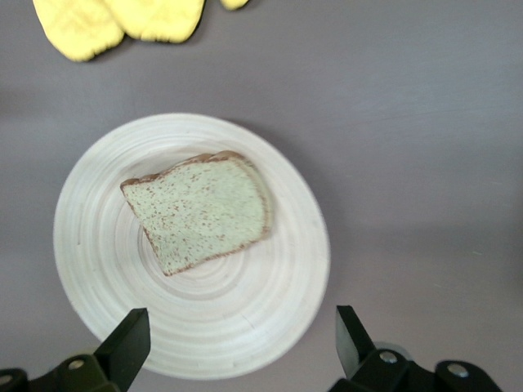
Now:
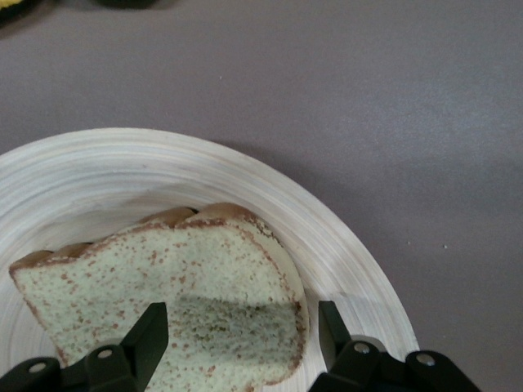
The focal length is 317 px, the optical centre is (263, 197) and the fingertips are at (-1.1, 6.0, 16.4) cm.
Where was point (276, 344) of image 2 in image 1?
[254, 220]
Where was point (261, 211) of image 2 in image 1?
[246, 153]
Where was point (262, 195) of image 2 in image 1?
[247, 146]
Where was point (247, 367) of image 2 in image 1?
[240, 233]
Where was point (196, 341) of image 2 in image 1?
[215, 221]
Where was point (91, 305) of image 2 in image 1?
[161, 203]
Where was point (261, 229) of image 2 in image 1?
[245, 163]
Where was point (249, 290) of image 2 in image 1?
[240, 192]
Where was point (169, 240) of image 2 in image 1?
[201, 168]
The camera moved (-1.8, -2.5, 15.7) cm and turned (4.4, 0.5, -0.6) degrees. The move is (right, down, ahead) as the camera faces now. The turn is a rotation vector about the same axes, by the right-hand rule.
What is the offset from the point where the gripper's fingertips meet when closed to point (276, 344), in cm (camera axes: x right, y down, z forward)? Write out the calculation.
Match in image 1: (254, 220)
Lens distortion: small
Corrected for the turn = (254, 220) rotated by (-4.4, -0.5, 0.6) degrees = (251, 245)
Parallax in y = 245 - 344 = -99 px
Pixels from centre = 245 - 197 = 48 px
Depth = (focal length · move down - pixels from centre · move ahead) / parallax = (317 · (-2.5) - 48 · 15.7) / (-99) = (-792.5 - 753.6) / (-99) = -1546.1 / (-99) = 15.6 cm
Right of the camera = (x - centre x) · depth / focal length = (276 - 263) · 15.6 / 317 = 0.6 cm
Down from the camera = (y - centre y) · depth / focal length = (344 - 197) · 15.6 / 317 = 7.2 cm
Offset = (right, down, depth) - fingertips = (0.6, 7.2, 15.6) - (-1.1, 6.0, 16.4) = (1.7, 1.2, -0.8) cm
Between the fingers? maybe
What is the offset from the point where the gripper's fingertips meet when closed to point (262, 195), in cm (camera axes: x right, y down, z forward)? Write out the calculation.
Match in image 1: (247, 146)
Lens distortion: small
Corrected for the turn = (247, 146) rotated by (-4.4, -0.5, 0.6) degrees = (245, 171)
Parallax in y = 171 - 195 = -24 px
Pixels from centre = 171 - 197 = -26 px
Depth = (focal length · move down - pixels from centre · move ahead) / parallax = (317 · (-2.5) - (-26) · 15.7) / (-24) = (-792.5 - (-408.2)) / (-24) = -384.3 / (-24) = 16.0 cm
Right of the camera = (x - centre x) · depth / focal length = (262 - 263) · 16.0 / 317 = -0.1 cm
Down from the camera = (y - centre y) · depth / focal length = (195 - 197) · 16.0 / 317 = -0.1 cm
Offset = (right, down, depth) - fingertips = (-0.1, -0.1, 16.0) - (-1.1, 6.0, 16.4) = (1.0, -6.1, -0.4) cm
Between the fingers? no
